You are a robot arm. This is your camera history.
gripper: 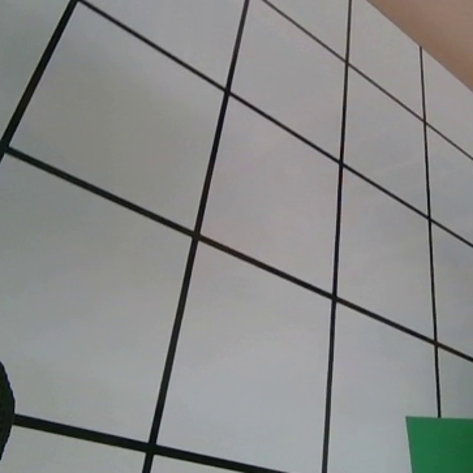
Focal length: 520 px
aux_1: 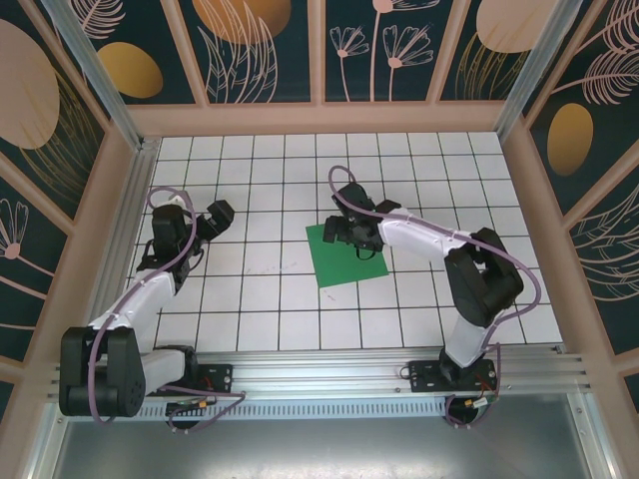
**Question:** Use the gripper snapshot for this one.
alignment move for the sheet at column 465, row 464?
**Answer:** Right by 133 mm and down by 222 mm.

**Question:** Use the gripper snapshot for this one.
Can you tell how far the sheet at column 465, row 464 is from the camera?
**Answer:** About 322 mm.

